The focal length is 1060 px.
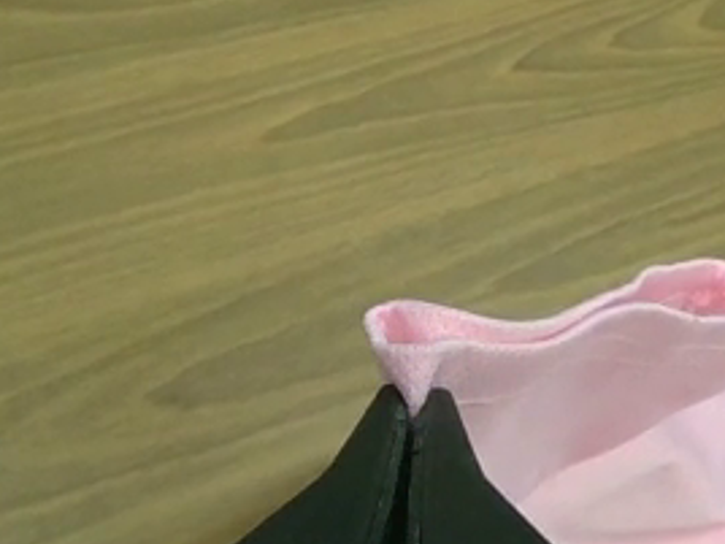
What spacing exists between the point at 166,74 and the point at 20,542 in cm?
14.8

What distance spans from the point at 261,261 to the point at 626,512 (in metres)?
0.134

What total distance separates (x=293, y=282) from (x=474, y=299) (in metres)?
0.059

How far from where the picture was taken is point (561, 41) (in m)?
0.390

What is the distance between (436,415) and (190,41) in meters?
0.243

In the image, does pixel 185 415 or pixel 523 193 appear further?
pixel 523 193

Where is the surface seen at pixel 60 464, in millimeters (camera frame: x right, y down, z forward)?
(-79, 51, 286)

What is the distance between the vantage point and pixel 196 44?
347mm

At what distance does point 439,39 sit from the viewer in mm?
375

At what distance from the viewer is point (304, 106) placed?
0.349m

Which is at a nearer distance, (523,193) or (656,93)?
(523,193)

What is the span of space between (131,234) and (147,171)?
0.021 m

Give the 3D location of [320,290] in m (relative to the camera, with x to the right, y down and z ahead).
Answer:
(-0.012, 0.006, 0.325)

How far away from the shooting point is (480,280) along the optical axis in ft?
1.119

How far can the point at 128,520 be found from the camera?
28.5 centimetres

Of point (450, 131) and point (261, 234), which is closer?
point (261, 234)

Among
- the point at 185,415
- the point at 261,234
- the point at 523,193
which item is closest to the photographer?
the point at 185,415

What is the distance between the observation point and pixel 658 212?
371 mm

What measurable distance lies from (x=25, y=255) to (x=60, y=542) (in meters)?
0.081

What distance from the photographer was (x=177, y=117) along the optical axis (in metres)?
0.335

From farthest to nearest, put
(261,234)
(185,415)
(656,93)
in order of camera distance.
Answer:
(656,93)
(261,234)
(185,415)

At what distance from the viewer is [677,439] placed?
1.061 ft

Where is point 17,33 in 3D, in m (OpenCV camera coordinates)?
(-0.104, -0.072, 0.332)
